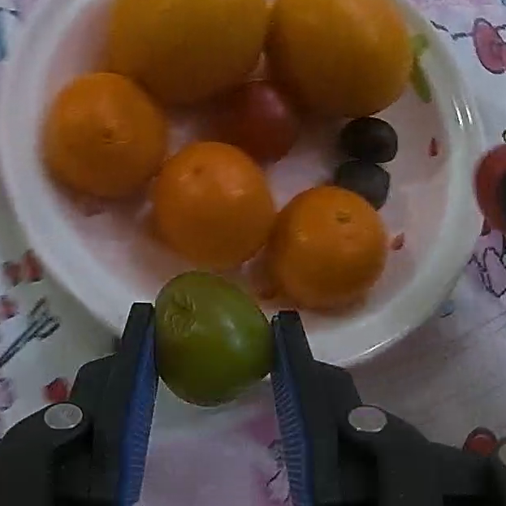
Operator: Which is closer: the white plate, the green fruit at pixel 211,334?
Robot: green fruit
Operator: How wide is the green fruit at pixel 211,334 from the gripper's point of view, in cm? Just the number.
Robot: 2.6
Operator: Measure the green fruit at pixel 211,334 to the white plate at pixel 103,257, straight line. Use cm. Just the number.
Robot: 6.8
